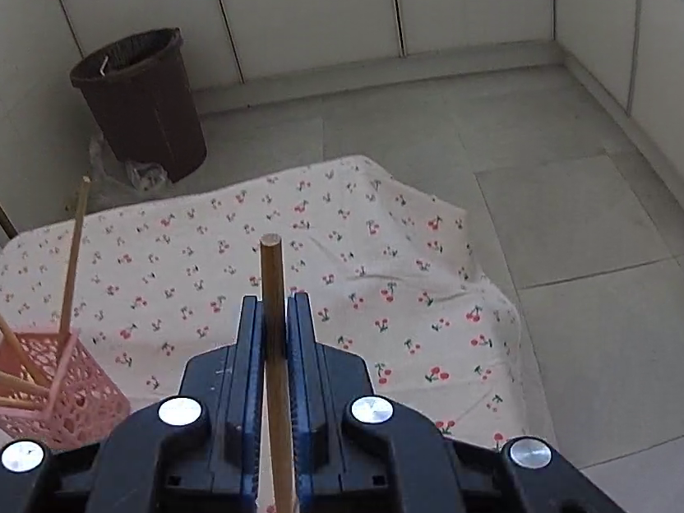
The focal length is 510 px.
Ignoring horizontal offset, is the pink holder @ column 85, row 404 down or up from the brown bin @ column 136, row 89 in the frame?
down
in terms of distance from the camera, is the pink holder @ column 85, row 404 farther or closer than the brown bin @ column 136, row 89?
closer
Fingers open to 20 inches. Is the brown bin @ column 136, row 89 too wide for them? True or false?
false
